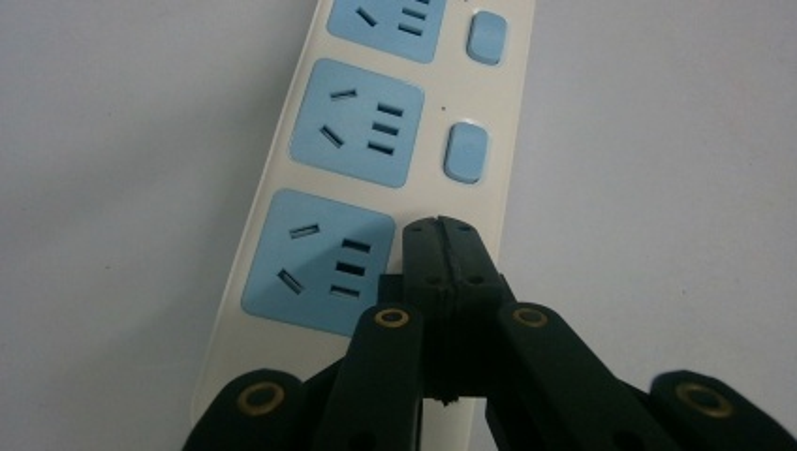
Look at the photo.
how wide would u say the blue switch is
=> About 1.3 cm
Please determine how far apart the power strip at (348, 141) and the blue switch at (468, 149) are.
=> About 3.6 cm
